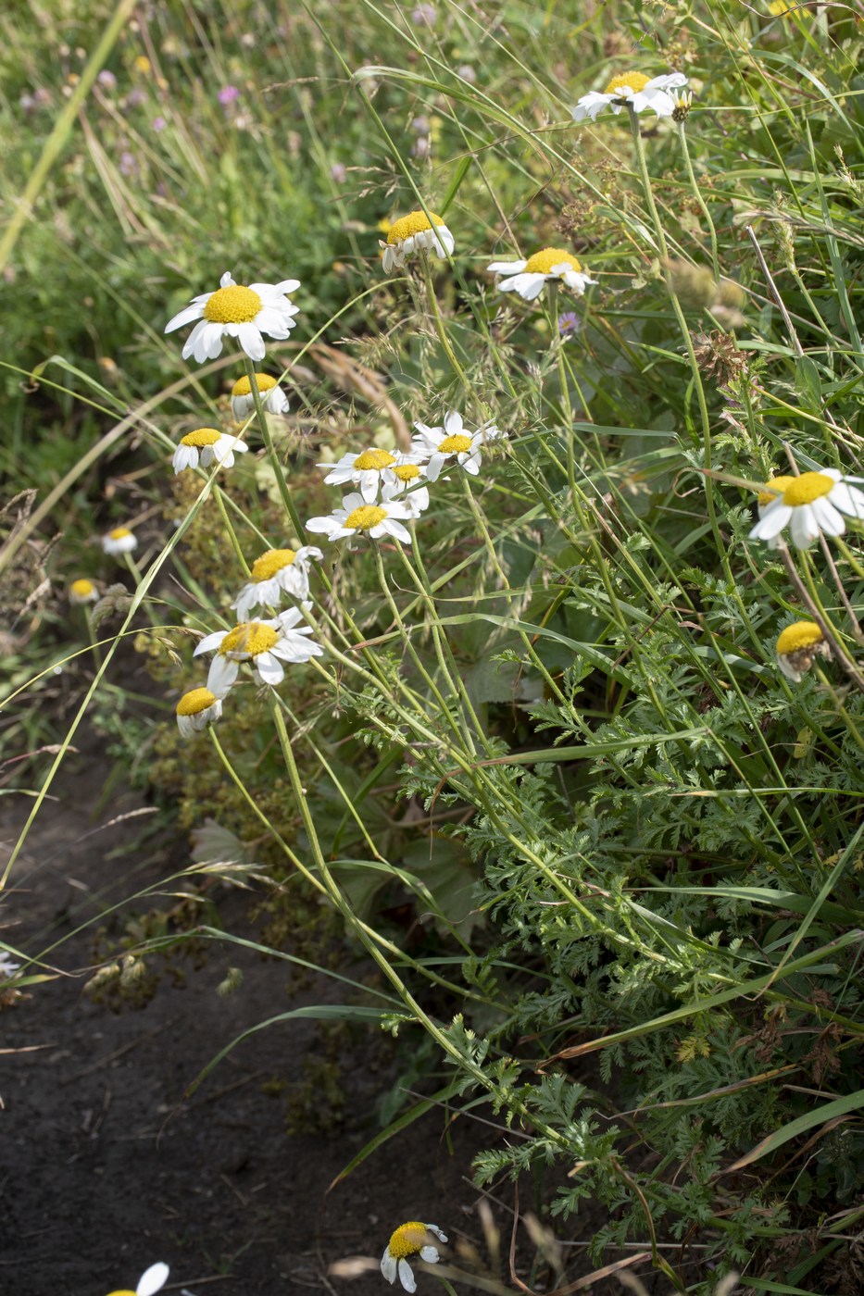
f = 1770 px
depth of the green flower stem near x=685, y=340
51.5 cm.
